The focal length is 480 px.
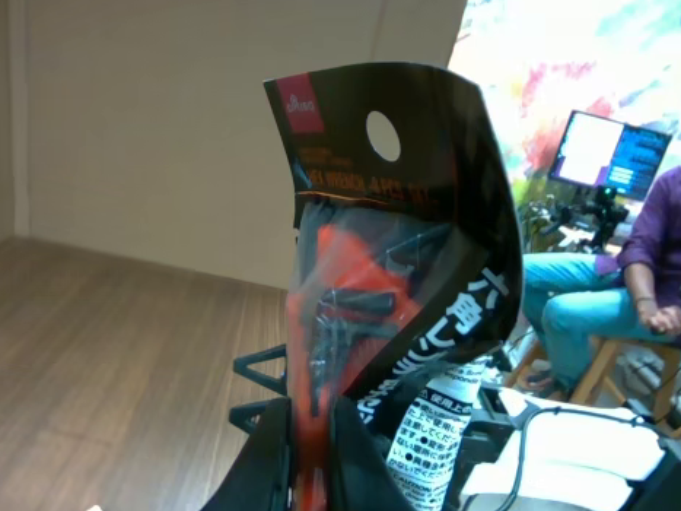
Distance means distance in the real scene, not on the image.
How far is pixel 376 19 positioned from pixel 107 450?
77.7cm

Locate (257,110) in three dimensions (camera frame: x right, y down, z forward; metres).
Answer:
(-0.154, -0.268, 0.864)

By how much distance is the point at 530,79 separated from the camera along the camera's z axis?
6.951ft

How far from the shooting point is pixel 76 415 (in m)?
0.60

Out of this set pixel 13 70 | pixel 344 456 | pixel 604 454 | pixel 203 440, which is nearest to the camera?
pixel 344 456

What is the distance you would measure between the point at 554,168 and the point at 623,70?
1.661 feet

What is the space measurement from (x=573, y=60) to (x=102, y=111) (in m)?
1.99

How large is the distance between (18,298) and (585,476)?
2.845 ft

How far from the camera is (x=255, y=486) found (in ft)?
0.20

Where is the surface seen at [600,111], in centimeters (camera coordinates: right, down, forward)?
(115.6, -64.2, 216.5)

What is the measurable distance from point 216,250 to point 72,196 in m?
0.30

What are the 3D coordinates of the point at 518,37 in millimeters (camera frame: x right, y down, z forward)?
(760, -935, 2059)

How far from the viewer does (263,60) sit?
82.7 centimetres

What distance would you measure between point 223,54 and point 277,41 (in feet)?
0.32

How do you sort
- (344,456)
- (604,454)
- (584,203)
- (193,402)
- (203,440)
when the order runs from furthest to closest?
(584,203) > (193,402) > (203,440) > (604,454) > (344,456)

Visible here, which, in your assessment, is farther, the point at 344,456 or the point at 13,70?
the point at 13,70

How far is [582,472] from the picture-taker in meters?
0.55

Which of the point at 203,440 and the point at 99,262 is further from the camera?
the point at 99,262

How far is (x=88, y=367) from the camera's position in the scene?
0.68 m

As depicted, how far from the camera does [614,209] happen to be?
196.8 cm

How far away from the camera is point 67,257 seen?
908 mm

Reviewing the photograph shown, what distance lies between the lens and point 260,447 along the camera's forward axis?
0.07m
